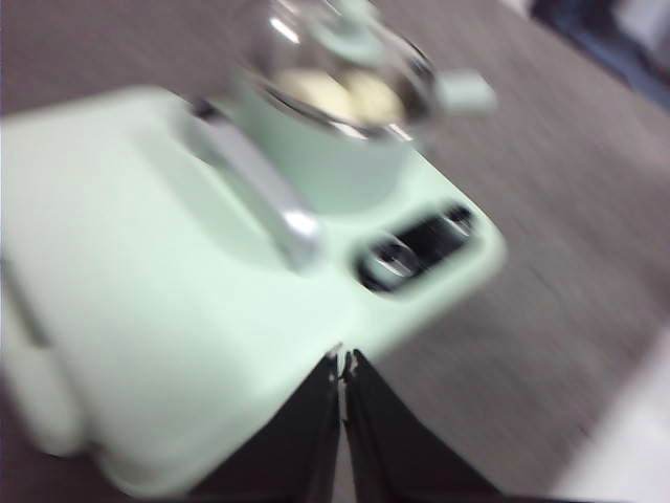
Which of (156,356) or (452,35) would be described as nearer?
(156,356)

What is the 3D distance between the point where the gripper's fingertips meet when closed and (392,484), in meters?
0.055

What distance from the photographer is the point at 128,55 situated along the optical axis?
1.761 ft

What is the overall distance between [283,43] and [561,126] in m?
0.461

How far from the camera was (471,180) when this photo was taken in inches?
21.55

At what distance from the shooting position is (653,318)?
47.9cm

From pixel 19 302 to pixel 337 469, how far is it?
0.219m

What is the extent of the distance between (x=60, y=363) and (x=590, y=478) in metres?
0.364

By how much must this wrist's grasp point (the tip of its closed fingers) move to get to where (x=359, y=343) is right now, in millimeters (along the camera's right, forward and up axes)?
(10, 182, -29)

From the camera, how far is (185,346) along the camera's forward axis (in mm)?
256

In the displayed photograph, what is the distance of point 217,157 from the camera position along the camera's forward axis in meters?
0.324

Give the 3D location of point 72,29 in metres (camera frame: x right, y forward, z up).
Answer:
(-0.308, 0.543, 0.254)

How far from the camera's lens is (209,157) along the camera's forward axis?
0.334 m

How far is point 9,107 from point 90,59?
10.8 centimetres

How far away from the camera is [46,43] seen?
0.518 m

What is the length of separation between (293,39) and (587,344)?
37.0 cm

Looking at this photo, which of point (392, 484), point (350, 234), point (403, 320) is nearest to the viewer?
point (392, 484)

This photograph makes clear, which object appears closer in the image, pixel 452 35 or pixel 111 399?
pixel 111 399

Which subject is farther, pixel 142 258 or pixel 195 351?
pixel 142 258

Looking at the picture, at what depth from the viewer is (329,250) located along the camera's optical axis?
1.175ft

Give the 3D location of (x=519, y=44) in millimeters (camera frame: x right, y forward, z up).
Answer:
(298, 806, 350)

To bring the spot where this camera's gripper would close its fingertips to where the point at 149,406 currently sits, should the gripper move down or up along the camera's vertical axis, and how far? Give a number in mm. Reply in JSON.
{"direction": "down", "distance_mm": 46}

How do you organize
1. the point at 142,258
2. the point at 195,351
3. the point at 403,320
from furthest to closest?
the point at 403,320
the point at 142,258
the point at 195,351

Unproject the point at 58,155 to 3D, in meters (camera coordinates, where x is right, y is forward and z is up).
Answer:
(-0.187, 0.314, 0.063)

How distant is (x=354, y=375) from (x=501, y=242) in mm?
424

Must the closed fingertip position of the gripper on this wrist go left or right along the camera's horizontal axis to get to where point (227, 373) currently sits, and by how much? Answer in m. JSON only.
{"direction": "left", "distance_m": 0.062}

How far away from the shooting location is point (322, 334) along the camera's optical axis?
278mm
